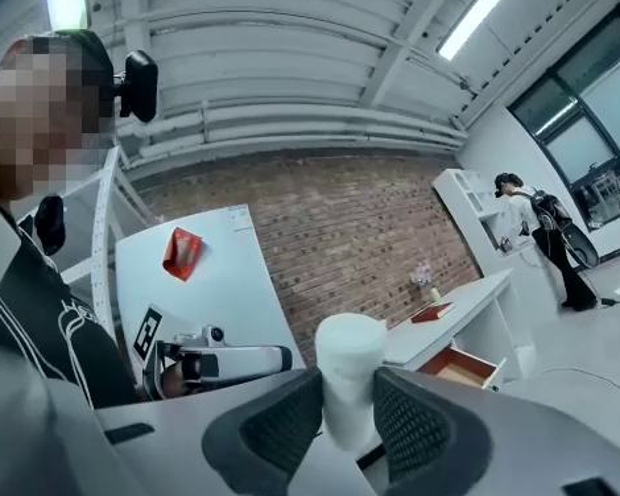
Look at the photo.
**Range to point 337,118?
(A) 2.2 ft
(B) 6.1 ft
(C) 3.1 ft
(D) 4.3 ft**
B

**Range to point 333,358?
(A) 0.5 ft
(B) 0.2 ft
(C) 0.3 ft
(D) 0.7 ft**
C

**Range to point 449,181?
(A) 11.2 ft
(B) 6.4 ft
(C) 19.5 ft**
B

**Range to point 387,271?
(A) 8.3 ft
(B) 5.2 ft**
B

